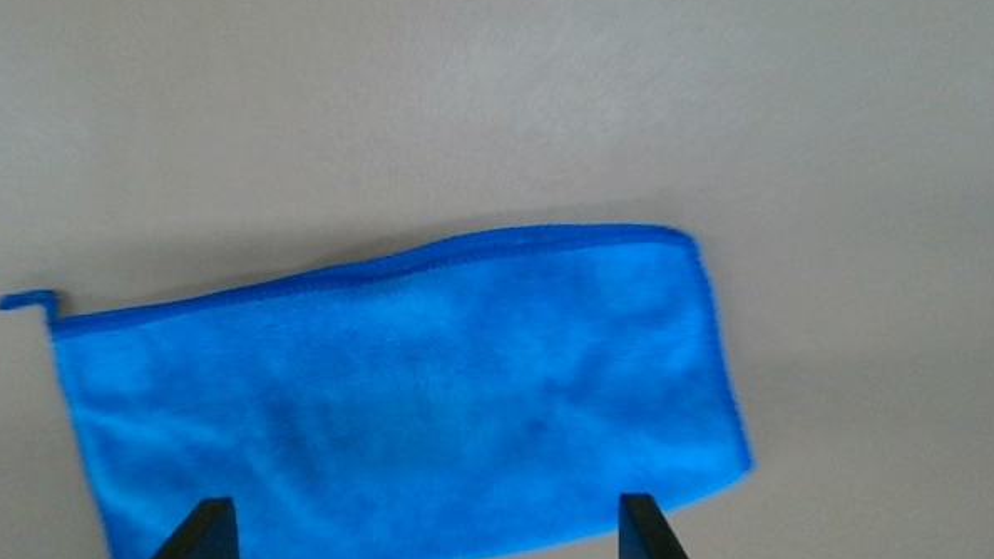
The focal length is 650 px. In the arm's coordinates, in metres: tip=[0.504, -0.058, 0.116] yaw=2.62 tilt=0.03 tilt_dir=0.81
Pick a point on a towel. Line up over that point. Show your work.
Towel: pixel (400, 412)
Going straight down, the gripper lands at: (444, 373)
Error right in the picture ~ -0.020 m
Error up in the picture ~ -0.017 m
Picture right, in the arm's axes = (cos(yaw), sin(yaw)) = (cos(2.62), sin(2.62)) = (-0.867, 0.498)
Picture up, in the arm's axes = (-sin(yaw), cos(yaw)) = (-0.498, -0.867)
Move = error right * picture right + error up * picture up = -0.020 * (-0.867, 0.498) + (-0.017) * (-0.498, -0.867) = (0.026, 0.005) m
New position = tip + move = (0.504, -0.058) + (0.026, 0.005) = (0.530, -0.053) m
Length of the move = sqrt(0.026**2 + 0.005**2) = 0.026 m
Lined up to begin with (within 0.02 m)? 0.026 >= 0.02, so no
